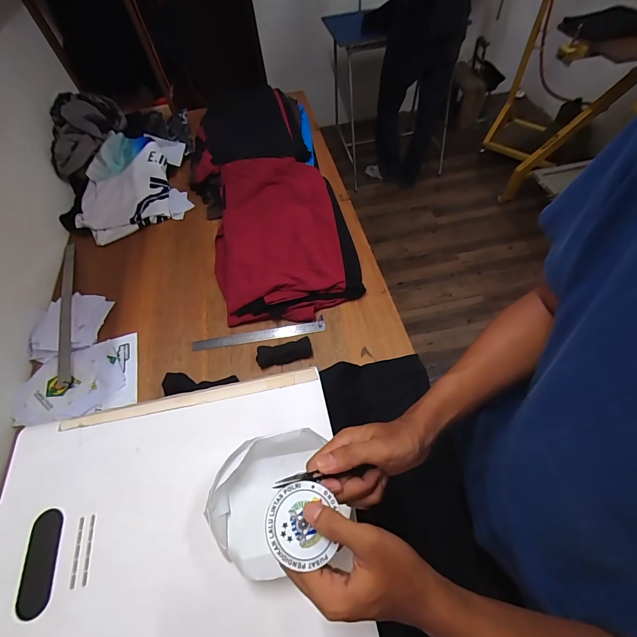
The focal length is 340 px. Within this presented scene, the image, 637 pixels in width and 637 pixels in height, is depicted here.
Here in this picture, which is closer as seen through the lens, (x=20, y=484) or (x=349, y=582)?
(x=349, y=582)

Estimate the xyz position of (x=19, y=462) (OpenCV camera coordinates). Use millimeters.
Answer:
(-465, 224, 526)

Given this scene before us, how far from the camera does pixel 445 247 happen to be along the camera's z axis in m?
1.999

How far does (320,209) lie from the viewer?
1041 mm

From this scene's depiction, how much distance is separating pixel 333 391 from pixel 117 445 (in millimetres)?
388

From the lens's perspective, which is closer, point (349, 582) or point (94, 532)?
point (349, 582)

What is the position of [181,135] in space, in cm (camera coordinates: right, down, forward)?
(-51.2, -68.2, 126.2)

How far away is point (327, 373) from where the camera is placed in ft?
2.309

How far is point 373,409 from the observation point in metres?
0.700

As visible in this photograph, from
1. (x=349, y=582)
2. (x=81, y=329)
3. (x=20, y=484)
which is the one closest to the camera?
(x=349, y=582)

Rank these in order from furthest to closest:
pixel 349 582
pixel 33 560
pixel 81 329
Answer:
pixel 81 329
pixel 33 560
pixel 349 582

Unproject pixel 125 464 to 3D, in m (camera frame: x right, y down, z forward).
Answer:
(-0.297, 0.225, 0.522)

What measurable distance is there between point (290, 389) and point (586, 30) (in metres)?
2.089

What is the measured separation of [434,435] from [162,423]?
1.390 ft

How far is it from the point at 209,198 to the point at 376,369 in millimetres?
761

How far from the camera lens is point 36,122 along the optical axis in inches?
41.87

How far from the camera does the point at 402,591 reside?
0.888ft

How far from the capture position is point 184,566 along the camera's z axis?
0.456m

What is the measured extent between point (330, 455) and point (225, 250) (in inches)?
28.55

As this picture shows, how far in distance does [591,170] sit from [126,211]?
1175mm

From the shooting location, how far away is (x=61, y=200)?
1.080 metres

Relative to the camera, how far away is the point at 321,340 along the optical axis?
2.659 feet

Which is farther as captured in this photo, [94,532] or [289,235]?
[289,235]
